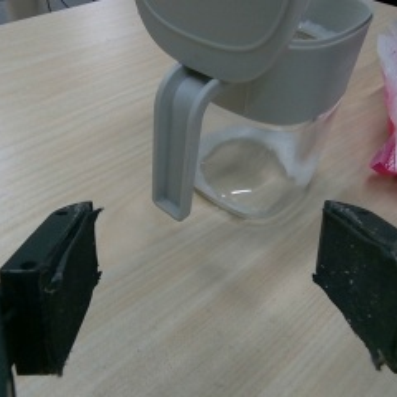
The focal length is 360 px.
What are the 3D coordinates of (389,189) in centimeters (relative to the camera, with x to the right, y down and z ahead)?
(12.2, -0.6, 23.7)

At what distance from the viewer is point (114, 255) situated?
18.9 centimetres

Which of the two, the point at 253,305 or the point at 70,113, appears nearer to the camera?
the point at 253,305

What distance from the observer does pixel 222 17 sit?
11.8 cm

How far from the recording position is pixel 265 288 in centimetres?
18.1

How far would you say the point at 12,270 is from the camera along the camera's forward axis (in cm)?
6.4

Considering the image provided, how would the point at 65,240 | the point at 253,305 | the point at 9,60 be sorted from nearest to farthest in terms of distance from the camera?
the point at 65,240, the point at 253,305, the point at 9,60

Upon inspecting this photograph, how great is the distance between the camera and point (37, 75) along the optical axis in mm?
320

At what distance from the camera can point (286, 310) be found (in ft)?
0.57

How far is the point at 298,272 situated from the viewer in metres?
0.19

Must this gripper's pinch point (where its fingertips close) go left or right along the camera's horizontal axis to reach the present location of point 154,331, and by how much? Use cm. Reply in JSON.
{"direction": "left", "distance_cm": 2.3}

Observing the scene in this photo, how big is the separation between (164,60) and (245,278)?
0.25 metres

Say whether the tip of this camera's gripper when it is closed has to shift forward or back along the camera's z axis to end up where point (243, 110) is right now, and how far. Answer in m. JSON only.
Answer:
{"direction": "forward", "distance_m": 0.046}

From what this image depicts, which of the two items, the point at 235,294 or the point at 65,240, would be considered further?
the point at 235,294

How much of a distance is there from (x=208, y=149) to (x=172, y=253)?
0.09 meters

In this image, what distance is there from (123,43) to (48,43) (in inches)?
3.07

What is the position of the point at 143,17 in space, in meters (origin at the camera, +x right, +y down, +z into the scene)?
(-0.022, -0.072, 0.141)

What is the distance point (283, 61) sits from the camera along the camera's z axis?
139 mm

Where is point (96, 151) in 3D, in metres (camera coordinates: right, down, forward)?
(-0.072, -0.033, 0.248)

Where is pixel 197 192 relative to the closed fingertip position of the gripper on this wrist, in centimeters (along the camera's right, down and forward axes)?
(-0.4, -1.1, 11.1)

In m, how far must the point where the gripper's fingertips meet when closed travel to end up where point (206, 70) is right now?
0.06

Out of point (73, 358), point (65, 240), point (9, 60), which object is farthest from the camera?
point (9, 60)

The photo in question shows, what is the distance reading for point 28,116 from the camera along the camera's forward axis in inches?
10.78

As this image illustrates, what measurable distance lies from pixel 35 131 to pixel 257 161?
0.16m

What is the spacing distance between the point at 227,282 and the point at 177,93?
95 millimetres

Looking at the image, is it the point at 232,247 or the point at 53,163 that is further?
the point at 53,163

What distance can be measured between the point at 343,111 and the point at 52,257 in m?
0.28
